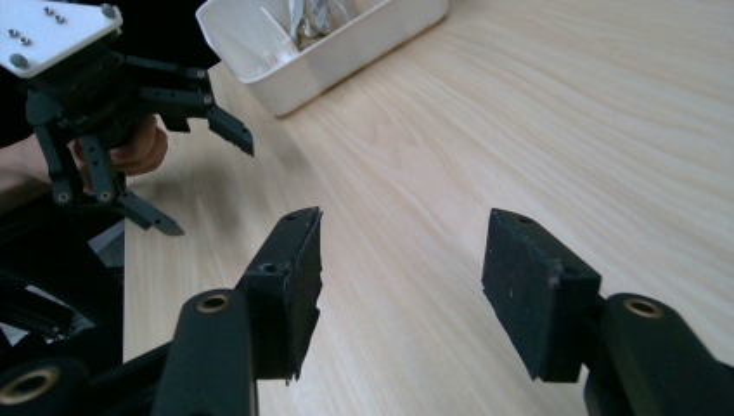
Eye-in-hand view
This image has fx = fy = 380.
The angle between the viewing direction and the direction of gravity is 44 deg.
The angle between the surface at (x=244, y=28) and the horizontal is 89 deg.
